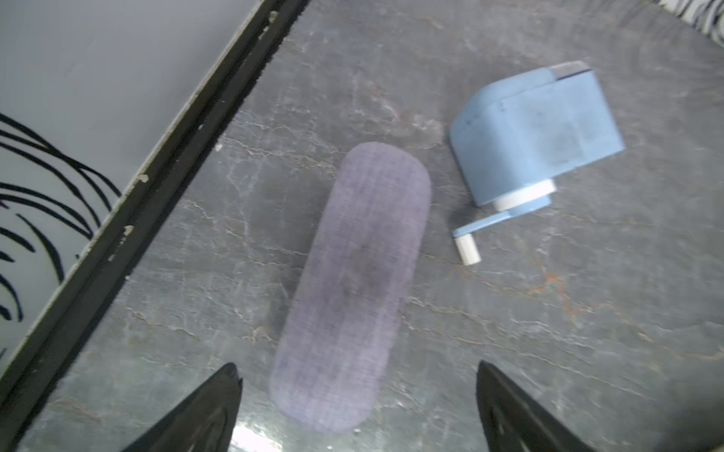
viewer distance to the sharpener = 14.7 centimetres
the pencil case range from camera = 14.0 centimetres
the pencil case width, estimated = 5.8 centimetres
